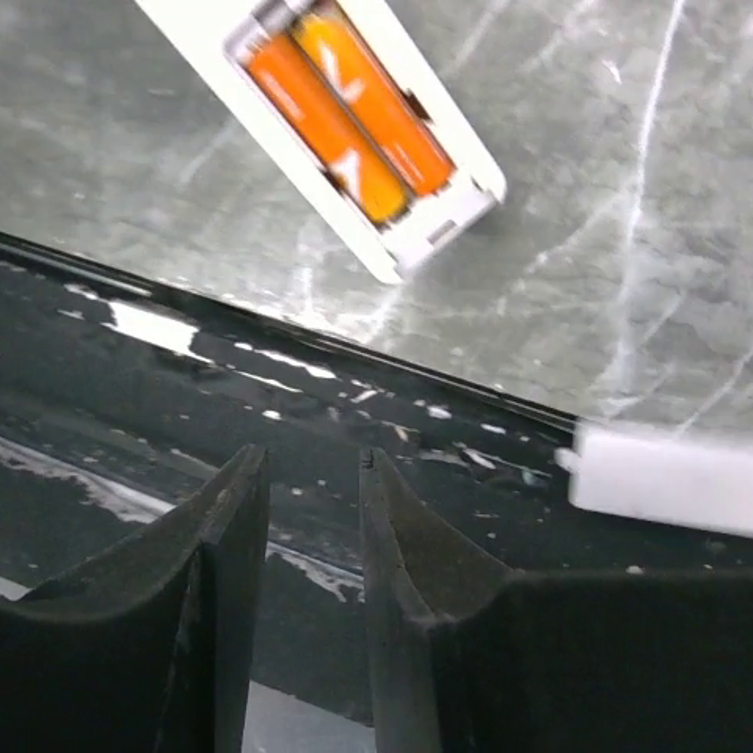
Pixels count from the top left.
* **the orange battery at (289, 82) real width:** 1.0 cm
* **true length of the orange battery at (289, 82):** 4.2 cm
